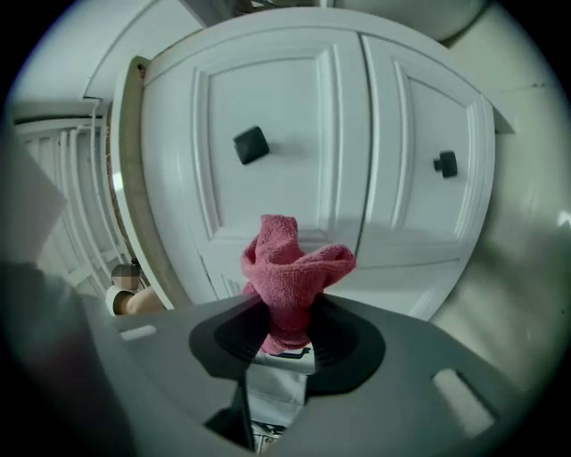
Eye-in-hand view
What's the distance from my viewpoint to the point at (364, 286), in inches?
about 6.7 in
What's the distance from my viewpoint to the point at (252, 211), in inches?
about 5.8 in
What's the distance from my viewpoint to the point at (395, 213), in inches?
about 4.9 in
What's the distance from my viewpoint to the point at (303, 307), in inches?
about 3.4 in
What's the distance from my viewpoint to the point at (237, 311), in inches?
about 2.6 in
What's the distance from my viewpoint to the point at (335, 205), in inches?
about 5.2 in
